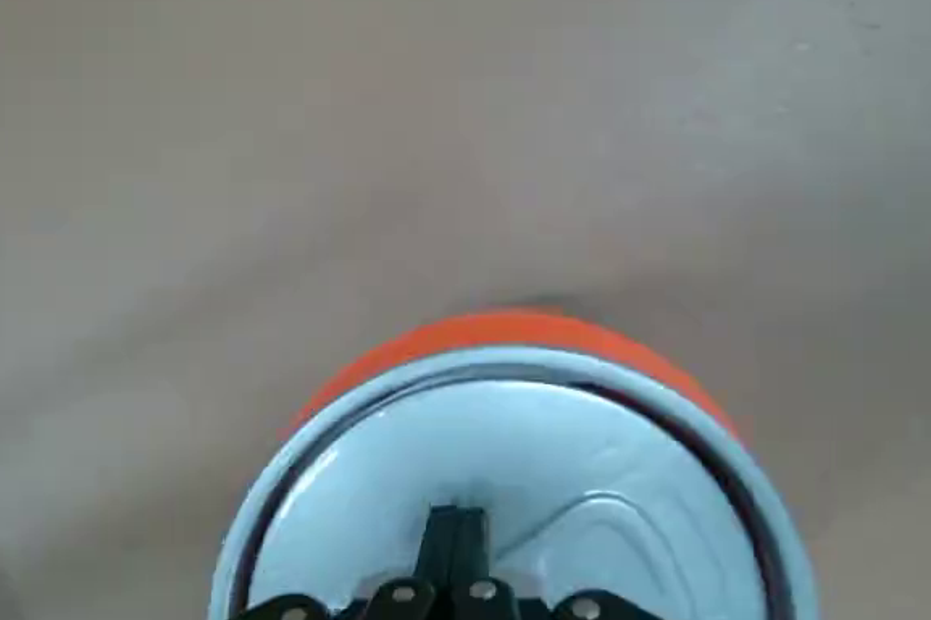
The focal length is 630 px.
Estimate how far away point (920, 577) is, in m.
0.37
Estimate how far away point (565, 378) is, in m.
0.16
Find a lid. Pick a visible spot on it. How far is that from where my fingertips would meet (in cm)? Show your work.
Where the fingertips would meet: pixel (463, 533), depth: about 15.6 cm
Lid: pixel (597, 493), depth: about 15.9 cm
Forward = object depth - fingertip depth = 15.9 - 15.6 = 0.3 cm
Right of the fingertips: about 3.4 cm
Down from the fingertips: about -0.9 cm
Distance = sqrt(forward^2 + right^2 + down^2) = sqrt(0.3^2 + 3.4^2 + (-0.9)^2) = 3.5 cm
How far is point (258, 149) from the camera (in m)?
0.37
